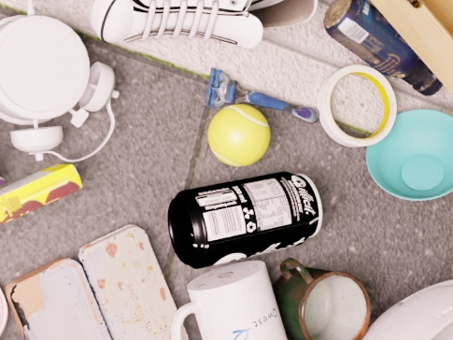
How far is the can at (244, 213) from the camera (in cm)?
88.5
